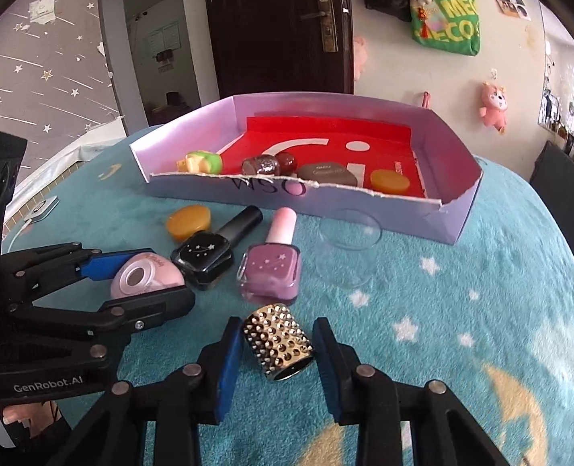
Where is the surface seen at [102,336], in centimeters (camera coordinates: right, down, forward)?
(-7.7, 4.1, 7.5)

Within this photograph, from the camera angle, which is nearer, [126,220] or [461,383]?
[461,383]

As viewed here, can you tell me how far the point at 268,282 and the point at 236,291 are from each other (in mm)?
28

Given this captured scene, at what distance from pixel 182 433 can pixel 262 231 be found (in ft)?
0.503

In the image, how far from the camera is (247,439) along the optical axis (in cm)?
8.0

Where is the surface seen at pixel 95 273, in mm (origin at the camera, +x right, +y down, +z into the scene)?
(-129, 23, 127)

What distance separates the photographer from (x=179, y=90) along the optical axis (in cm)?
350.9

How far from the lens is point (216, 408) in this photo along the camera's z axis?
0.191 ft

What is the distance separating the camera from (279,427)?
0.085 m

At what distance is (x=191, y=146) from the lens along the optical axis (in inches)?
11.78

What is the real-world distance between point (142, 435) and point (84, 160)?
2.671 ft

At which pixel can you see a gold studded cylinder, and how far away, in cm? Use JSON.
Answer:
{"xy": [279, 347], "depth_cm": 9.1}

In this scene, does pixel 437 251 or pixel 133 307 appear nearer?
pixel 133 307

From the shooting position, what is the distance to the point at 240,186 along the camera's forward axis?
189 millimetres

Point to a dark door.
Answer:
(281, 35)

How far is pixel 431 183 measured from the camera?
0.768 ft

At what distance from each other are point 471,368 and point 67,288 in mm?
311

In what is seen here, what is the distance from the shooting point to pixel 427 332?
0.115 m

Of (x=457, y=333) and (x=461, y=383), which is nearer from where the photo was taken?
(x=461, y=383)
